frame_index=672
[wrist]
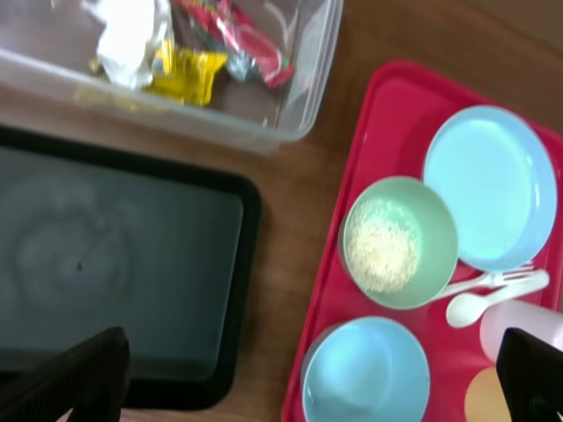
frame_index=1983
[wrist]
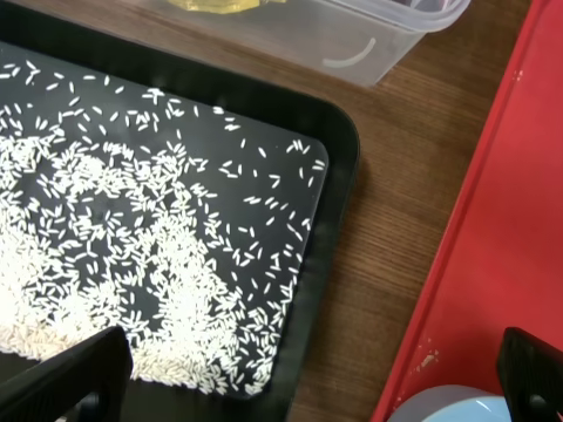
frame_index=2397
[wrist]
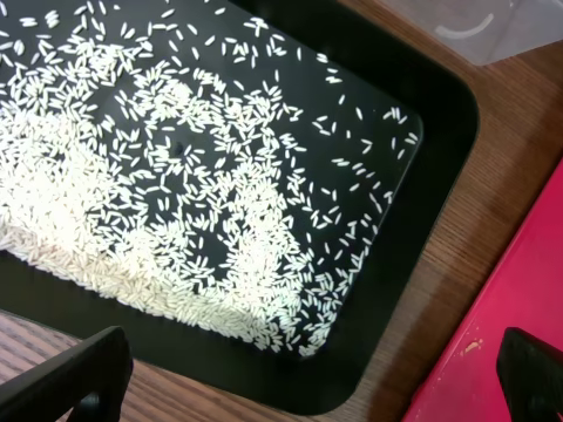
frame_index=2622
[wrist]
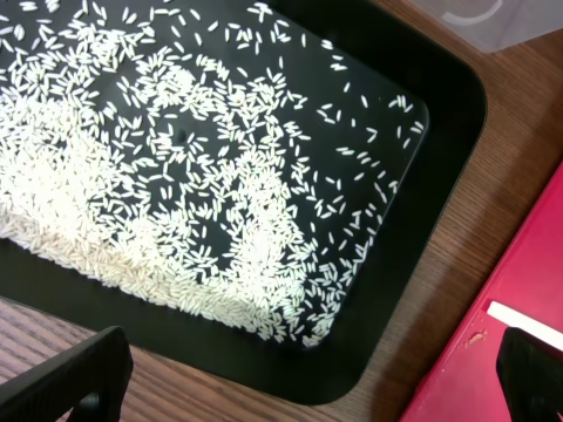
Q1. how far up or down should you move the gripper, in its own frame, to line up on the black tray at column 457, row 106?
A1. 1.3 inches up

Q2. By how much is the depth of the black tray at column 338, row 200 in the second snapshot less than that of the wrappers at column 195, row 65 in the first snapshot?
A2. 4.4 inches

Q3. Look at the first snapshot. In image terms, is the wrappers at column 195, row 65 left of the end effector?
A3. Yes

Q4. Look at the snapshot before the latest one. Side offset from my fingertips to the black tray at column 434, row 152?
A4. 2.7 inches right

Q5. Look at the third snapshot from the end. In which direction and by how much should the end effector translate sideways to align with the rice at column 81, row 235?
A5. 5.3 inches left

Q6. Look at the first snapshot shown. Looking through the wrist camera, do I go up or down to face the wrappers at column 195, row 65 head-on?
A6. Up

